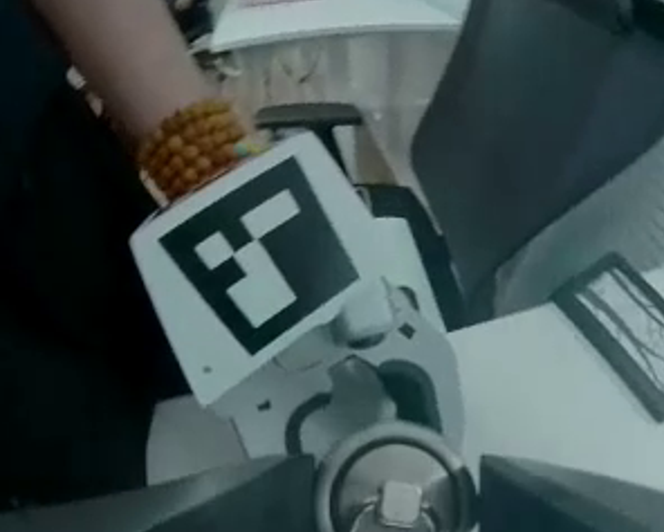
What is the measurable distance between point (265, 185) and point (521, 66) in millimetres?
453

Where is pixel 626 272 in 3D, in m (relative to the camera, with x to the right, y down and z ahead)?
(0.299, 0.002, 0.266)

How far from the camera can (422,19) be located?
0.722 metres

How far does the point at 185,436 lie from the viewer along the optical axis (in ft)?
0.774

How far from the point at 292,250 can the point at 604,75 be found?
0.366m

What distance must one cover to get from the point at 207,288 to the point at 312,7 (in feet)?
3.411

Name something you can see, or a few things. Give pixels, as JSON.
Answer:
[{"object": "lid", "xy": [395, 512]}]

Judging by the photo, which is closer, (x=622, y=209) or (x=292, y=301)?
(x=292, y=301)

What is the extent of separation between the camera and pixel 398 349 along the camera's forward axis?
0.163 m

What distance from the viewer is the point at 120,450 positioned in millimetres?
202

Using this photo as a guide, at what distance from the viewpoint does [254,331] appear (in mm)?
114

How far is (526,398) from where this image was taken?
8.69 inches

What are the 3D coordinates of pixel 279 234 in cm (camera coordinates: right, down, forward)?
(-1.7, -1.0, 10.9)

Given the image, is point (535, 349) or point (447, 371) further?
point (535, 349)

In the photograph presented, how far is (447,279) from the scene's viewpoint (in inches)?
25.22

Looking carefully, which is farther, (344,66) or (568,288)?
(344,66)

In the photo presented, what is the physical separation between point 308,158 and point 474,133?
0.482 m

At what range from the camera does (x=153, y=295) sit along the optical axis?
98 millimetres
